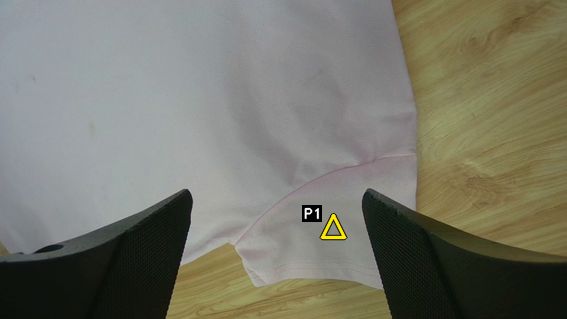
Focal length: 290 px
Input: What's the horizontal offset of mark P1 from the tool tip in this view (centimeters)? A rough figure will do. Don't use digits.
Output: Right: five centimetres
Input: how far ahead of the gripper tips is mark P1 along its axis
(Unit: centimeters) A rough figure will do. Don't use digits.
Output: Three centimetres
